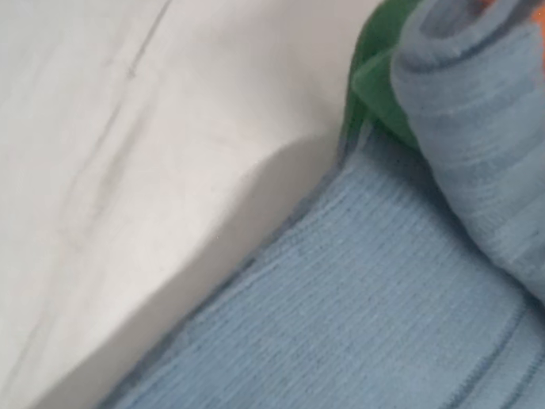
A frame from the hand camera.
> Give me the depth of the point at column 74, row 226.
3.8 in
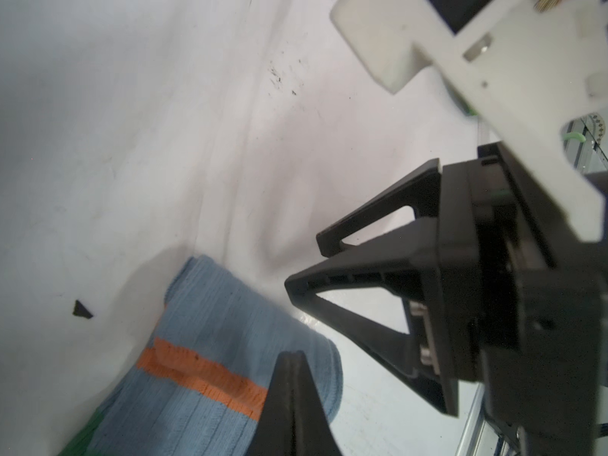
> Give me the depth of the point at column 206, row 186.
5.8 in
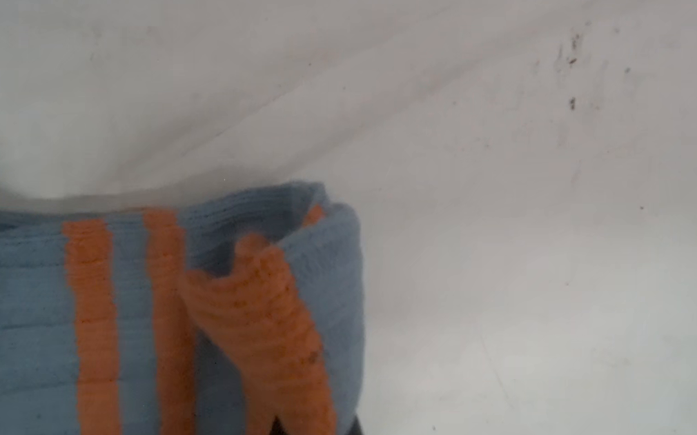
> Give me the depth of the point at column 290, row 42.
4.6 in
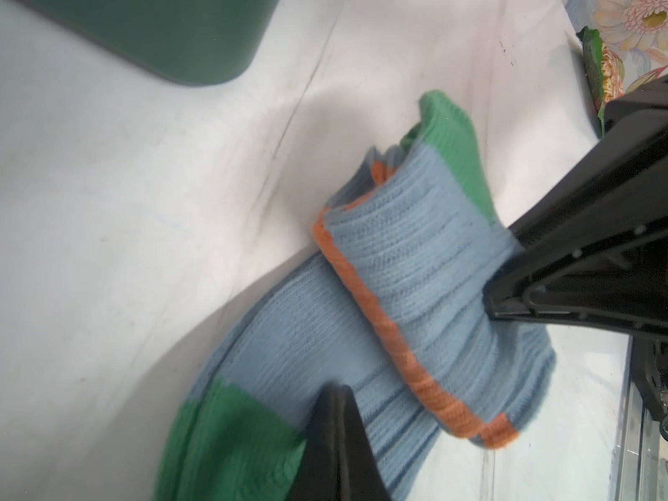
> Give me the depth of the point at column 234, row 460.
3.1 in
